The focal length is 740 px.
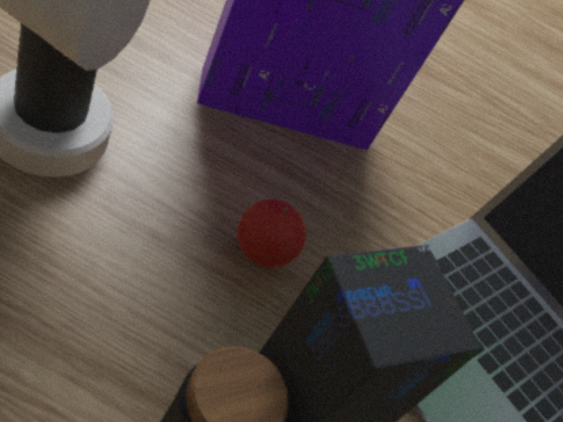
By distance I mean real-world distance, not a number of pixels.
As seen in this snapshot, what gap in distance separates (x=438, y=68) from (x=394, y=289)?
1.881 feet

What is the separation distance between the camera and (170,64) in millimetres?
772

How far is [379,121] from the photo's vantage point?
76.1 cm

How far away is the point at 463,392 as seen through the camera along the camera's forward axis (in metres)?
0.631

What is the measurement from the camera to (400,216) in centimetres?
75.2

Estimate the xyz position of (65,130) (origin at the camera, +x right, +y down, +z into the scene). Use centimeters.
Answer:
(-18.4, -6.8, 62.2)

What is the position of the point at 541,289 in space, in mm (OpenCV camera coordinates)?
(254, 77, 733)

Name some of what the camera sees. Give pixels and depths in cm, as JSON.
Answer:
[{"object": "box", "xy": [361, 356], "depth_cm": 39.9}]

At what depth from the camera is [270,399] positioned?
0.452m

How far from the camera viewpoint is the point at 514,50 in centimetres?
102.4

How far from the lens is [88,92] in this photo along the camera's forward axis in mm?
607

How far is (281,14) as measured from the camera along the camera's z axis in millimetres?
663
